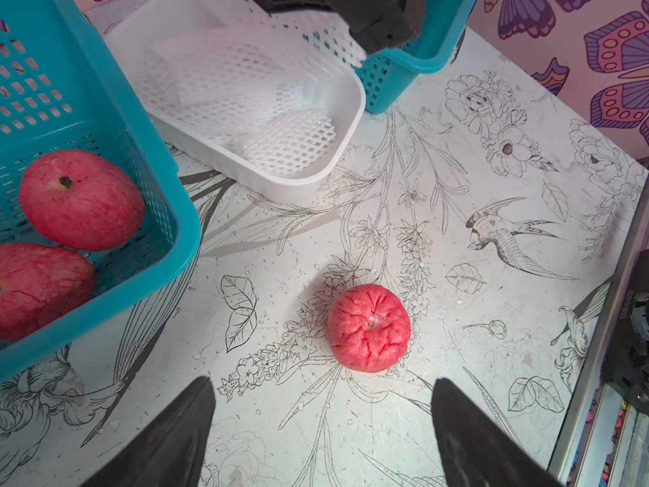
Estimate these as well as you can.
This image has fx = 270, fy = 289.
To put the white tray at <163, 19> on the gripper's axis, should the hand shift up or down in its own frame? Move up.
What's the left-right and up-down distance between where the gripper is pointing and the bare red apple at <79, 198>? It needs 17.6cm left and 2.4cm up.
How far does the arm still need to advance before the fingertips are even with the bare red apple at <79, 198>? 12.5cm or so.
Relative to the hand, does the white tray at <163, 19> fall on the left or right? Should be left.
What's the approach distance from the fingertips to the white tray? 29.9cm.
